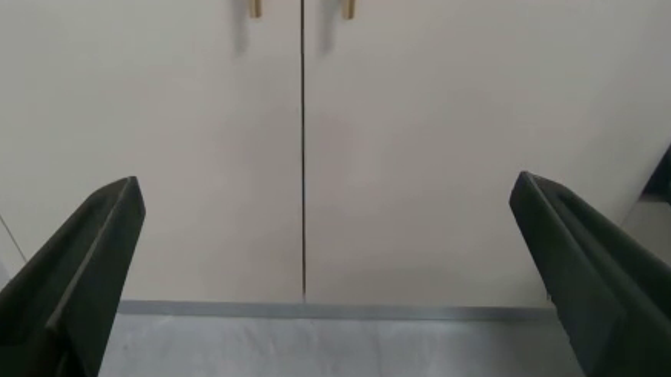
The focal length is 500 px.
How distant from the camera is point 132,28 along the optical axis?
454 mm

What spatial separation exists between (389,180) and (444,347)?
36.0 cm

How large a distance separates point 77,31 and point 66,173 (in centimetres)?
18.3

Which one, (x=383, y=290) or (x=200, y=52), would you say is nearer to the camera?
(x=200, y=52)

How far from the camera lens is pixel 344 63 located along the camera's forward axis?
0.491 metres

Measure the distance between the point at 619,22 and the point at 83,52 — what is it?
0.500 meters

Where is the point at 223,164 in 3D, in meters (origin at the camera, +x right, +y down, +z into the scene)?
(-0.129, -0.027, 0.563)

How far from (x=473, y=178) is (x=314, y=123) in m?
0.202

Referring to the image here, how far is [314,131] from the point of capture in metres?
0.539

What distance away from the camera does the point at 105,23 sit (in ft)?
1.472

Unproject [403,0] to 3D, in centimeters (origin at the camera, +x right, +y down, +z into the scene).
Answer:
(5.8, -16.6, 45.5)

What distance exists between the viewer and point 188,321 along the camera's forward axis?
0.810 m

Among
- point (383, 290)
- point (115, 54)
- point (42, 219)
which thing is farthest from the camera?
point (383, 290)

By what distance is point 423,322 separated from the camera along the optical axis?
840mm

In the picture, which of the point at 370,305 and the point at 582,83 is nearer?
the point at 582,83

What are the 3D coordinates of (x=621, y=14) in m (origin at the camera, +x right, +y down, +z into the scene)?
(0.255, -0.156, 0.478)

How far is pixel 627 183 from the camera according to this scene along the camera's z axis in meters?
0.615

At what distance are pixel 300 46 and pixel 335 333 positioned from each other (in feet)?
1.650

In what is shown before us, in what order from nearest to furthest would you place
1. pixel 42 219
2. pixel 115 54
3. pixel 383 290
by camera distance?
pixel 115 54, pixel 42 219, pixel 383 290

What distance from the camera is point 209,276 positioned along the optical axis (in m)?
0.688

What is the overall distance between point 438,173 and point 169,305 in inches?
19.58

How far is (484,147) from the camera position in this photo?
56.9 centimetres

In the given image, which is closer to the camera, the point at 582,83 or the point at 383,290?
the point at 582,83
